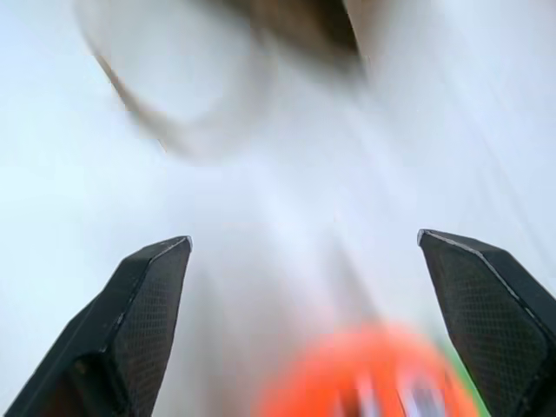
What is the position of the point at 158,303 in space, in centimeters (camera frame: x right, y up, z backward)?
(-2.6, -2.1, -7.7)

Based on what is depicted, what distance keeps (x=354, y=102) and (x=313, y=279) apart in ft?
0.372

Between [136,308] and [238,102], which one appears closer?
[136,308]

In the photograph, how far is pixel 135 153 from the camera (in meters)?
0.152

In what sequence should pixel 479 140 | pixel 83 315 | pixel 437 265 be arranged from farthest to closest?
1. pixel 479 140
2. pixel 437 265
3. pixel 83 315

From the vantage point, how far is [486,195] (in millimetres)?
232

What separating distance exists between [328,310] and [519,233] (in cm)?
16.0

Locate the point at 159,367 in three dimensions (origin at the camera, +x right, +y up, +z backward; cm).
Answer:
(-2.5, -3.5, -7.5)

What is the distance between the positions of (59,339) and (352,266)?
142mm

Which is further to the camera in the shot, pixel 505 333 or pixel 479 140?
pixel 479 140

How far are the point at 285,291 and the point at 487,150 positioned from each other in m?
0.192

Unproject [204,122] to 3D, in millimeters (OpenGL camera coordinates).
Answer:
(-34, 43, -171)

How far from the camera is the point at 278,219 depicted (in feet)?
0.561

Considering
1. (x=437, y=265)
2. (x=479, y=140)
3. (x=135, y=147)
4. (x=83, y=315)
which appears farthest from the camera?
(x=479, y=140)

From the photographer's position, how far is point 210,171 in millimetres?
164

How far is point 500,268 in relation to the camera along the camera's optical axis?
0.069 meters

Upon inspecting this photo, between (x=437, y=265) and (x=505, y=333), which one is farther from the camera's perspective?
(x=437, y=265)

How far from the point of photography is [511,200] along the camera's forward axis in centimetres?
24.0

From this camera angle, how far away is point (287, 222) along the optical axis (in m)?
0.172

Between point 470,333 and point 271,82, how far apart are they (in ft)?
0.526

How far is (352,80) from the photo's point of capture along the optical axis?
0.216 meters

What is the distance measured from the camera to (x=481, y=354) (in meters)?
0.073

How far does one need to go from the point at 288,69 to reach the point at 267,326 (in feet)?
0.472
